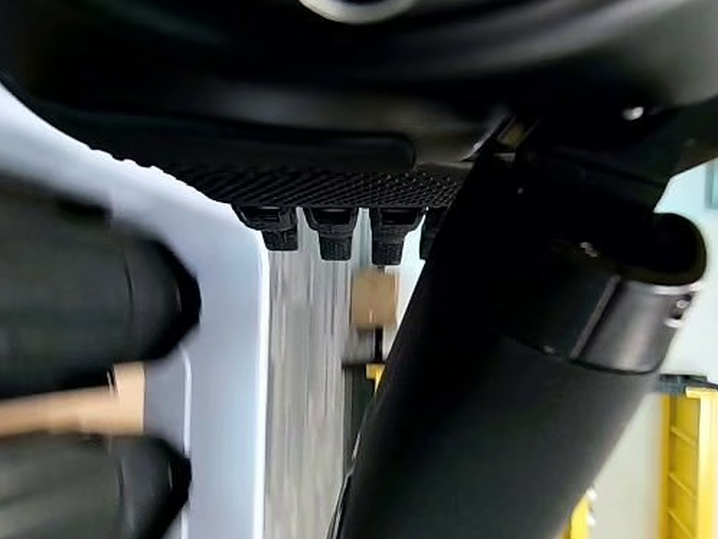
Input: How far is the spot at pixel <364, 535> from me, looking through this camera? Use mm. A rough figure will do.
Output: 87 mm
Input: Depth order question: does the spot at pixel <28, 515> come after the spot at pixel <531, 482> going away from the camera? Reply YES or NO.
Output: YES
Input: From the spot at pixel <531, 482>, how far is the spot at pixel <212, 186>? Use mm. A rough figure will do.
Output: 85 mm
